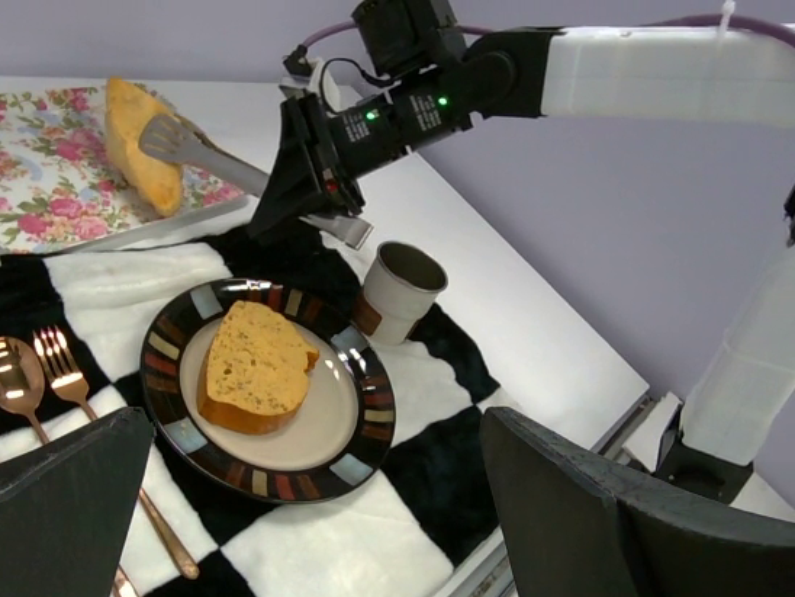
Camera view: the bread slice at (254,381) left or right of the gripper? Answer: left
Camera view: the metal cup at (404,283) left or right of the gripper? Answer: right
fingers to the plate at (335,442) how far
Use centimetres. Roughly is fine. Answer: 33 centimetres
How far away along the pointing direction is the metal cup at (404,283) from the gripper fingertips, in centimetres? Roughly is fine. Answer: 30 centimetres
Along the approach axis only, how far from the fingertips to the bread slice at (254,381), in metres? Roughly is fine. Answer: 0.19 metres
